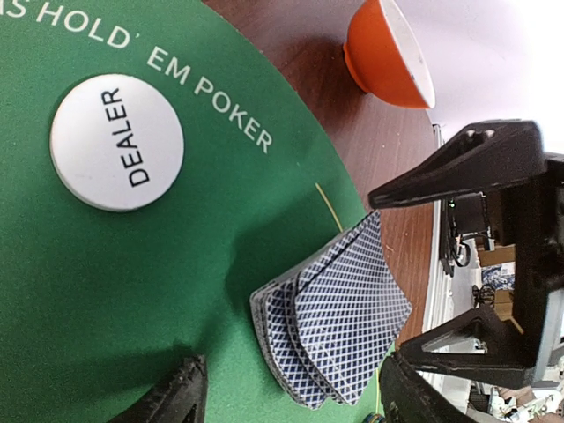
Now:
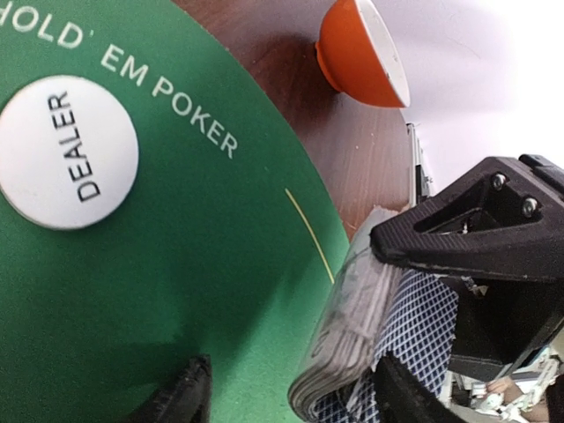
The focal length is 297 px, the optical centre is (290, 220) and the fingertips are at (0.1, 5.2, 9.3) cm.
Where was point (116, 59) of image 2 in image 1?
[161, 60]
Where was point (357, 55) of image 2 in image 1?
[383, 57]
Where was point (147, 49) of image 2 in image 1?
[189, 51]
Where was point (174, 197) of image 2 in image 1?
[214, 187]
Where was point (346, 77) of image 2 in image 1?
[373, 78]
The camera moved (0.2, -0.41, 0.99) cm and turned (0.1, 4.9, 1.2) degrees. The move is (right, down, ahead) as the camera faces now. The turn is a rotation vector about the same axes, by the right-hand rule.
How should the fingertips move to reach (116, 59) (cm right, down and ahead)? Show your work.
Match in image 1: (161, 60)
Lens distortion: too large to triangulate
Depth: about 8.3 cm
Right of the camera: about -6.3 cm
Down from the camera: about -5.8 cm
Offset = (right, down, depth) - fingertips = (-6.3, -5.8, 8.3) - (0.1, 5.2, 9.3) = (-6.4, -11.0, -1.0) cm
If I closed now, would that point be between the fingertips? no
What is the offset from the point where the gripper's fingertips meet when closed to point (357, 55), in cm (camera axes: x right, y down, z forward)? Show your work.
Match in image 1: (383, 57)
Lens distortion: too large to triangulate
Depth: about 18.7 cm
Right of the camera: about 4.8 cm
Down from the camera: about -11.8 cm
Offset = (right, down, depth) - fingertips = (4.8, -11.8, 18.7) - (0.1, 5.2, 9.3) = (4.7, -17.0, 9.4) cm
If I closed now, would that point be between the fingertips? no
